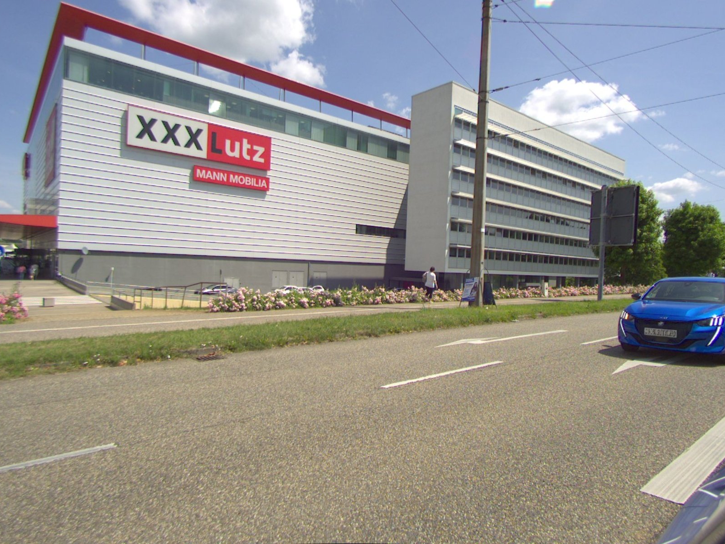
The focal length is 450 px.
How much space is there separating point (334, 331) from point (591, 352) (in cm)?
506

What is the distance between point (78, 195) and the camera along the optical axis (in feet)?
154

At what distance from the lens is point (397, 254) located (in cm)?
7805

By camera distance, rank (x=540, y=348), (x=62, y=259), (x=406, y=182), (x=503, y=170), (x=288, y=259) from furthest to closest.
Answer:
(x=406, y=182) > (x=503, y=170) > (x=288, y=259) > (x=62, y=259) > (x=540, y=348)

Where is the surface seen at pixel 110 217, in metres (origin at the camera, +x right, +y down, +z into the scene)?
(-27.94, -5.83, 49.15)

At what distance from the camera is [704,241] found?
130ft

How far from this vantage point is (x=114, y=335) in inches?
319

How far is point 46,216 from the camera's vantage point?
149ft

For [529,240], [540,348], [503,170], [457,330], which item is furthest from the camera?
[529,240]

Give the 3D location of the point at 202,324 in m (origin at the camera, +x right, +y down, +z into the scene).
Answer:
(-3.54, 1.12, 9.90)

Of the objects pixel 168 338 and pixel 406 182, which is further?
pixel 406 182

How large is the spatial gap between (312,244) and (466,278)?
171 ft

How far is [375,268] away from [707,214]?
45.0 metres

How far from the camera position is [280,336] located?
9.07 m

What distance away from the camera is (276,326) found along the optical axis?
9895mm

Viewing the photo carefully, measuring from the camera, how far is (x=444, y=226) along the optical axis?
2386 inches

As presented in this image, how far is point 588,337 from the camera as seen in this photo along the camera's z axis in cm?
1057

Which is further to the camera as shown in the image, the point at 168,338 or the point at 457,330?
the point at 457,330

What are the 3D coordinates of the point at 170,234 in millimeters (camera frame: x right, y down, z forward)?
(-23029, -4359, 53347)

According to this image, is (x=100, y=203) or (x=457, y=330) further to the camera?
(x=100, y=203)

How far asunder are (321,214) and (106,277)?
30103mm

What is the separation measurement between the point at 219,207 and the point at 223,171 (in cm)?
448

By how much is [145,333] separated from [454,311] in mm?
9202
